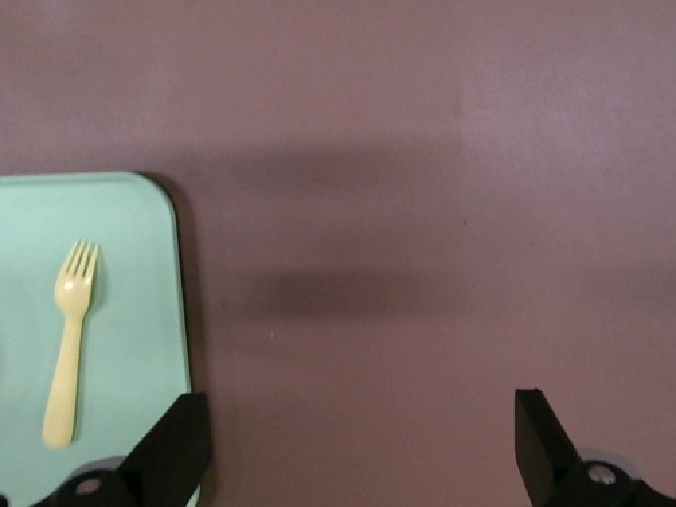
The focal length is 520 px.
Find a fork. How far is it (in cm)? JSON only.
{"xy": [69, 340], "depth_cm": 37.7}
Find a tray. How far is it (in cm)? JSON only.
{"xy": [125, 289], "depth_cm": 37.0}
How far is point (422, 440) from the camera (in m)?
0.366
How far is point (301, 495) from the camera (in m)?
0.380
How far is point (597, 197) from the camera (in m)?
0.335
